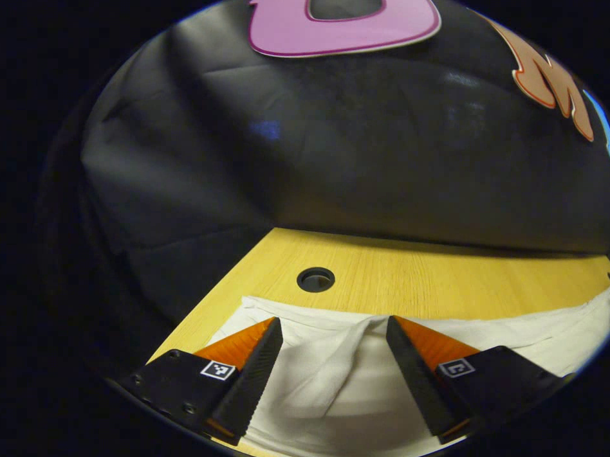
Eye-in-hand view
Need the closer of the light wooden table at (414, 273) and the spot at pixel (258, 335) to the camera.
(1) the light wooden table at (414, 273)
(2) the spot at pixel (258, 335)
2
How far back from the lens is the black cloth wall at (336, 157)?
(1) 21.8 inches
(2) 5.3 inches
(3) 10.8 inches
3
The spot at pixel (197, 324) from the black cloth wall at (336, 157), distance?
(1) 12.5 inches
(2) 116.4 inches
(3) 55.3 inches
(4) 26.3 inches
1
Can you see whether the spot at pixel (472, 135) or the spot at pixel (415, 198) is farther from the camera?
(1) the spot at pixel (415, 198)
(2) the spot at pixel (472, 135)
1
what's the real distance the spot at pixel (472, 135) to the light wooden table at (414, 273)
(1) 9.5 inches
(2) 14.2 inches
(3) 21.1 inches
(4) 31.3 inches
1
